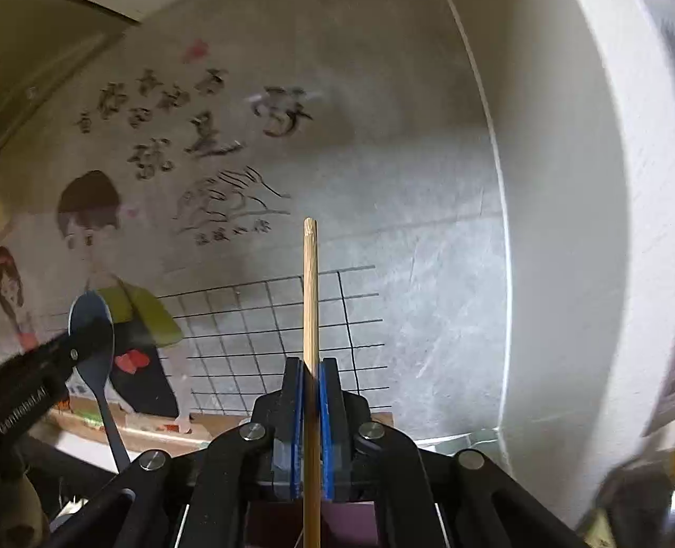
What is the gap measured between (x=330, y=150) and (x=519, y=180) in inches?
7.15

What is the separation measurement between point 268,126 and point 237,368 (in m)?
0.295

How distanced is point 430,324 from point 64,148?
572mm

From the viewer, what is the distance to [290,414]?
0.085m

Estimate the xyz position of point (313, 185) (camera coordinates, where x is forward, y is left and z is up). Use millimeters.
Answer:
(317, 23, 89)

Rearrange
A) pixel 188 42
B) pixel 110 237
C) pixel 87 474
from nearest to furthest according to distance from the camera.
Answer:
pixel 188 42 < pixel 110 237 < pixel 87 474

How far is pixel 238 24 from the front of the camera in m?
0.271

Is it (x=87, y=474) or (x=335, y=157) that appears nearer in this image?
(x=335, y=157)

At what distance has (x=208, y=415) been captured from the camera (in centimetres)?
43.2

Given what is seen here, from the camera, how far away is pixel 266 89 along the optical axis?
29.3 centimetres

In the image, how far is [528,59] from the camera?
16.1cm

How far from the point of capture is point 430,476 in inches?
2.59

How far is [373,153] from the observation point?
30.1 cm

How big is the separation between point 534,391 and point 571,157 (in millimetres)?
218

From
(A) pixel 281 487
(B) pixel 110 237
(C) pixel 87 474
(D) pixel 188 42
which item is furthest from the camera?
(C) pixel 87 474

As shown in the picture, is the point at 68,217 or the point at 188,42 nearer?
the point at 188,42

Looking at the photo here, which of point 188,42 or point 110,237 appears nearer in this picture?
point 188,42

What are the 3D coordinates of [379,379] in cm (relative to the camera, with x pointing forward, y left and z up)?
(37.3, -5.2, -12.6)

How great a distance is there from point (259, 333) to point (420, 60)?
352mm

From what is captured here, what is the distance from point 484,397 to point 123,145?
22.09 inches

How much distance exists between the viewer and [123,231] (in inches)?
14.20

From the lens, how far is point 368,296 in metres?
0.344

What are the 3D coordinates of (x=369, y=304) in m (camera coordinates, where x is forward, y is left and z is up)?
(0.347, -0.035, -0.033)
